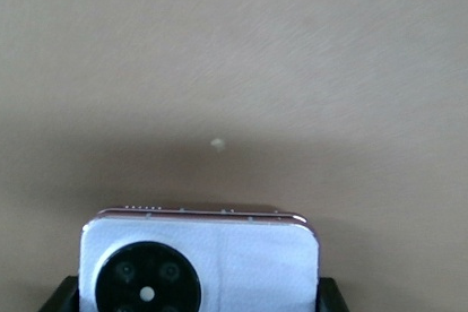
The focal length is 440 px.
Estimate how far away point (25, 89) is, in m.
0.165
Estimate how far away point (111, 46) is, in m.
0.164
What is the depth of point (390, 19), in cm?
16.2
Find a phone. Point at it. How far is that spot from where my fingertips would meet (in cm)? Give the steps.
Where the fingertips would meet: pixel (199, 292), depth ≈ 16.4 cm
Phone: pixel (197, 302), depth ≈ 12.8 cm
Ahead = object depth − fingertip depth = 12.8 − 16.4 = -3.6 cm
Right of the fingertips ≈ 0.1 cm
Down from the fingertips ≈ -1.1 cm
Distance = √(ahead² + right² + down²) = √((-3.6)² + 0.1² + (-1.1)²) = 3.8 cm
